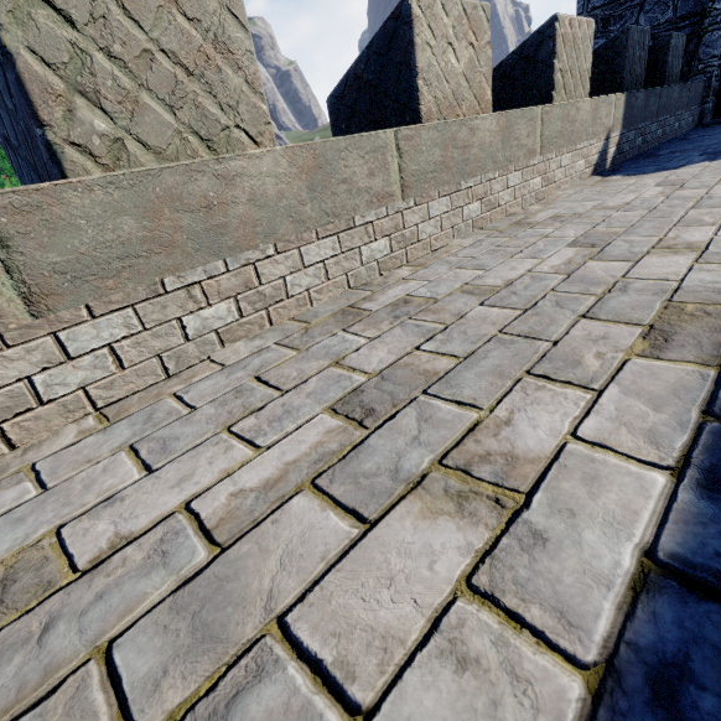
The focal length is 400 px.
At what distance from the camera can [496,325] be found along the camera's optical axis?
84.0 inches

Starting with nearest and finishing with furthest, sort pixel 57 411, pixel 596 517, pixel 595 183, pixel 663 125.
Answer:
pixel 596 517 < pixel 57 411 < pixel 595 183 < pixel 663 125

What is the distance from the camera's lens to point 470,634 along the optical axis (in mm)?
805

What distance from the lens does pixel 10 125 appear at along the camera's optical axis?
7.23 feet

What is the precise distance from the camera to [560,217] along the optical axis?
4.23 meters

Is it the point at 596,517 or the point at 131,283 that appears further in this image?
the point at 131,283

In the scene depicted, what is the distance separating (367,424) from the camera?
156cm

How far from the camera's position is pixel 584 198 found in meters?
4.82

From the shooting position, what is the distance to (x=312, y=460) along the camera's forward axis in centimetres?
142

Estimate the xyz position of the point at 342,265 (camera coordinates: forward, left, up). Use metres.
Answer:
(3.05, 0.14, 0.72)

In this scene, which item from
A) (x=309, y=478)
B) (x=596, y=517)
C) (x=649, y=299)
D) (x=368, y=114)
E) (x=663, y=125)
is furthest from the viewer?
(x=663, y=125)

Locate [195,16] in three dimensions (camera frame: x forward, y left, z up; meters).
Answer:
(2.24, 0.93, 1.93)

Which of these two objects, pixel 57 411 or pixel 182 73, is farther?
pixel 182 73

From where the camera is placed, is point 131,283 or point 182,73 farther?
point 182,73

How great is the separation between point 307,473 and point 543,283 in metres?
1.97

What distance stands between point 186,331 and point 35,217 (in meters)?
0.84

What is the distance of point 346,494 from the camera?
1.22 metres

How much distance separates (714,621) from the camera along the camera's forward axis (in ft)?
2.59

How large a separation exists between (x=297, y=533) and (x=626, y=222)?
3.83 m

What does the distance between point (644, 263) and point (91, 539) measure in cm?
320

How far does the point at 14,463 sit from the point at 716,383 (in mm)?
2821

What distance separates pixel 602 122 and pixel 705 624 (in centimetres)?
742

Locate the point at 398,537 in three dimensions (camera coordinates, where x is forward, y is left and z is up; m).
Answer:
(1.06, -0.10, -0.48)
